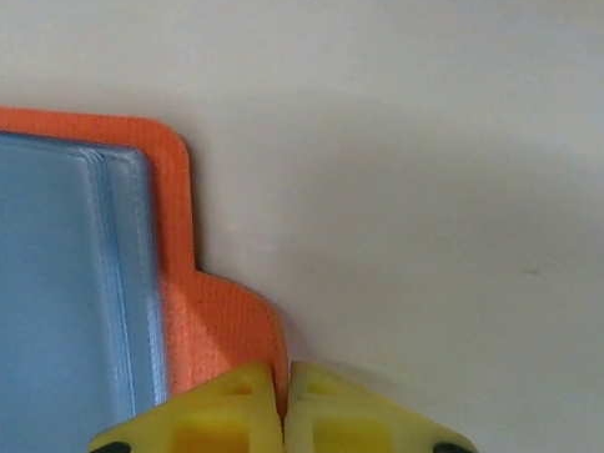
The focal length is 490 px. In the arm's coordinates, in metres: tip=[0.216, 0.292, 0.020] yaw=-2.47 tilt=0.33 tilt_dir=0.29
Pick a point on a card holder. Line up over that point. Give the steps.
Card holder: pixel (25, 232)
Spot straight below the gripper: (292, 366)
Offset right in the picture ≈ -0.054 m
Offset up in the picture ≈ 0.025 m
Picture right, in the arm's axes = (cos(yaw), sin(yaw)) = (cos(-2.47), sin(-2.47)) = (-0.783, -0.622)
Picture up, in the arm's axes = (-sin(yaw), cos(yaw)) = (0.622, -0.783)
Move = offset right * picture right + offset up * picture up = -0.054 * (-0.783, -0.622) + 0.025 * (0.622, -0.783) = (0.058, 0.014) m
Goal = tip + move = (0.216, 0.292) + (0.058, 0.014) = (0.274, 0.306) m
Length of the move = sqrt(0.058^2 + 0.014^2) = 0.060 m
Already lined up (within 0.02 m)? 0.060 >= 0.02, so no
